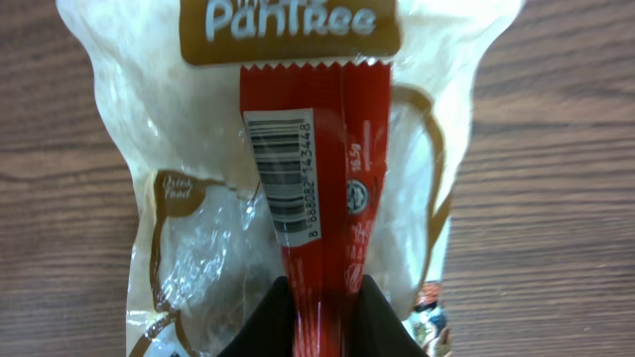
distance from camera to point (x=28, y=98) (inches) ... 5
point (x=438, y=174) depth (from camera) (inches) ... 5
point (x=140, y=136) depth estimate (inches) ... 5
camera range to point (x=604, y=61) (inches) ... 5
